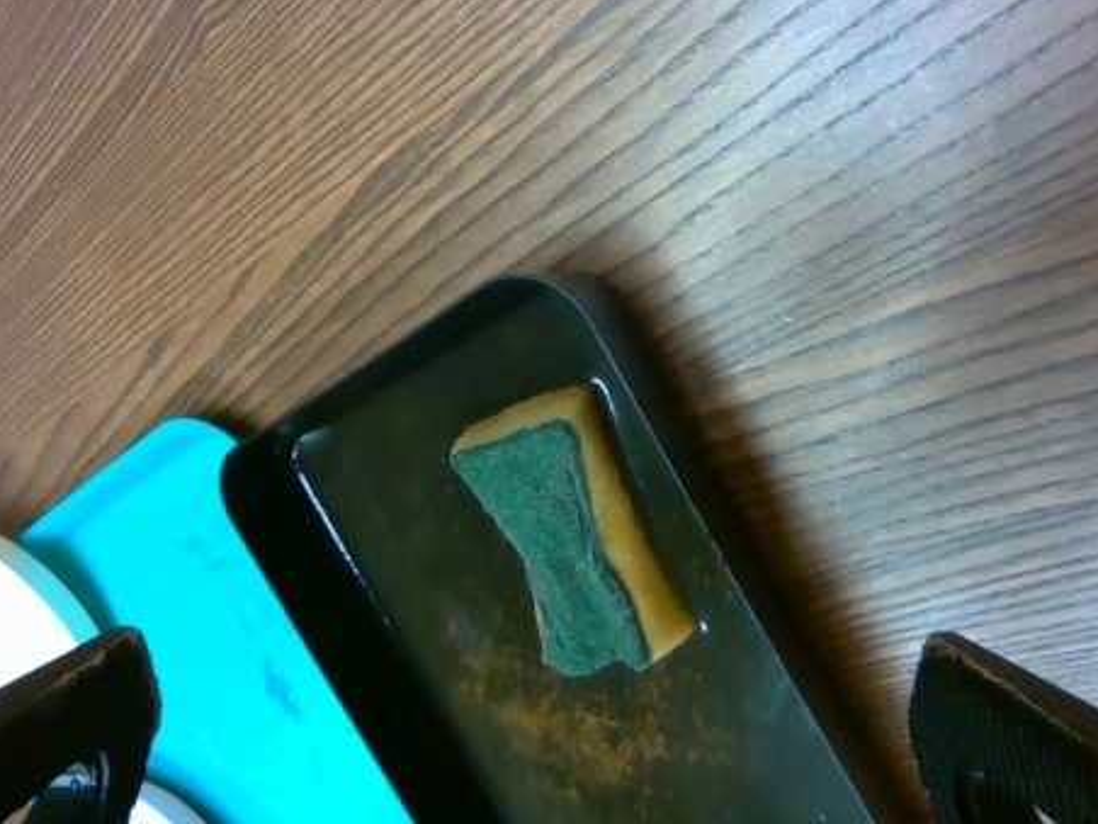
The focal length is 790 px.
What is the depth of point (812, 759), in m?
0.273
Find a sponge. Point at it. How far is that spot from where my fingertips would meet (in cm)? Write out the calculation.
Where the fingertips would meet: at (528, 673), depth ≈ 9.5 cm
Sponge: at (533, 463), depth ≈ 25.5 cm
Ahead = object depth − fingertip depth = 25.5 − 9.5 = 16.0 cm
Right of the fingertips ≈ 0.1 cm
Down from the fingertips ≈ -0.9 cm
Total distance = √(ahead² + right² + down²) = √(16.0² + 0.1² + (-0.9)²) = 16.0 cm
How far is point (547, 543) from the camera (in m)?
0.262
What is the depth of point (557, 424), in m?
0.248
